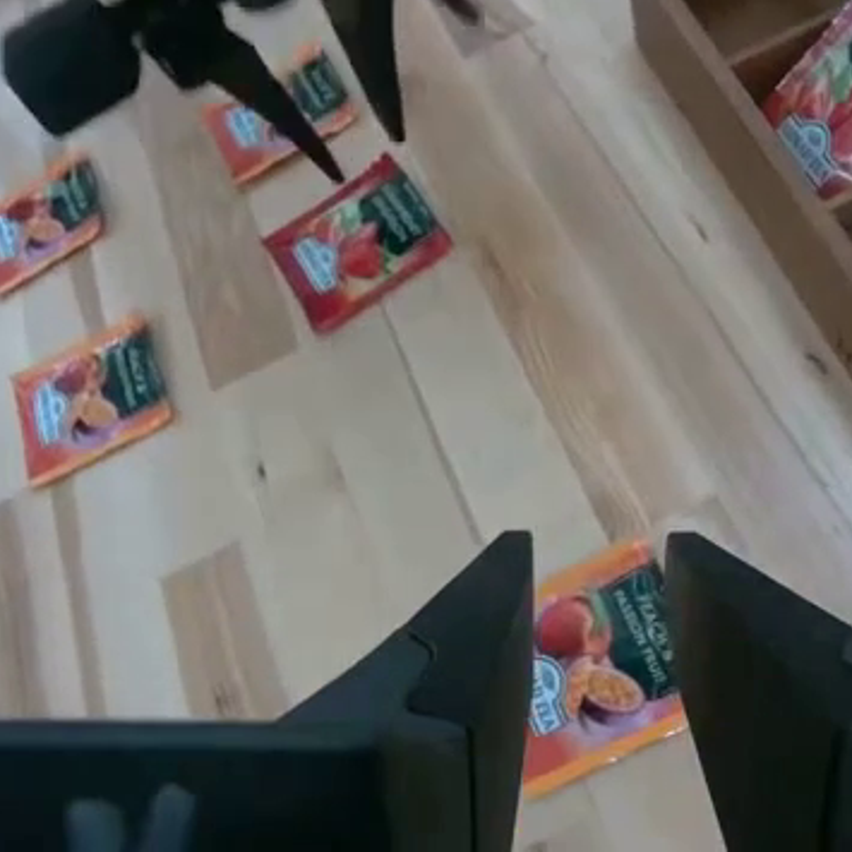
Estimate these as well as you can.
Knock the packet located at <606, 706> into the red tea sachet located at <366, 241>: which way does the red tea sachet located at <366, 241> go on camera, left or right?
(1) left
(2) right

1

Is a left pan the correct fix for the wooden tray located at <718, 85> being off-centre?
(1) yes
(2) no

2

In a mirror-image copy of this picture, where would the packet located at <606, 706> be relative to the red tea sachet located at <366, 241>: right or left?
(1) right
(2) left

2

